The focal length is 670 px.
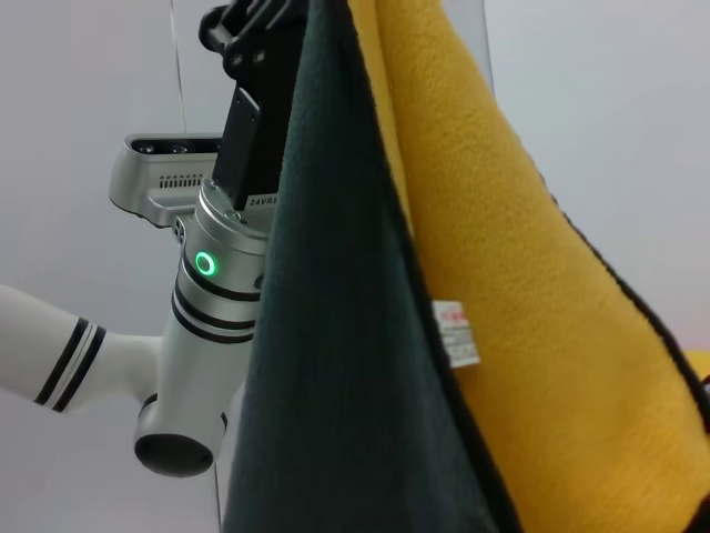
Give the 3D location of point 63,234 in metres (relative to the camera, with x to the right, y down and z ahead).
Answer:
(-0.307, -0.034, 0.696)

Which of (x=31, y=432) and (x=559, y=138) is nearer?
(x=31, y=432)

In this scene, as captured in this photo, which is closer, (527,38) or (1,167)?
(1,167)

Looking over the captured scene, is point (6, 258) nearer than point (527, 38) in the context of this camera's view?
Yes

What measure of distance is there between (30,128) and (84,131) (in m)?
0.05

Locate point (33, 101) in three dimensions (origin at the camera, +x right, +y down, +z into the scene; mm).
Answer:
(-335, -170, 692)

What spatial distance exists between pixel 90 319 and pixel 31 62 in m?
0.27

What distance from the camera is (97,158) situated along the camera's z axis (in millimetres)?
713

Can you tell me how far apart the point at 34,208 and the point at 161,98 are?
17.6 cm

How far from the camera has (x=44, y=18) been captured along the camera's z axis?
70.3cm

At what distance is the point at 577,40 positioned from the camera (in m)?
0.82

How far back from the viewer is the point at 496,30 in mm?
917

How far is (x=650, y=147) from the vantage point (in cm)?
74.9

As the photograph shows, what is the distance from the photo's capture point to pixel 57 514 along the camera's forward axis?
681 mm

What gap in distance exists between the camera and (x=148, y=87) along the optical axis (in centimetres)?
73.7

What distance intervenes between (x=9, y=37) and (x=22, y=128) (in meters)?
0.09

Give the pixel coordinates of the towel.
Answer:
(322, 333)

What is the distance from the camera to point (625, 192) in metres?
0.78
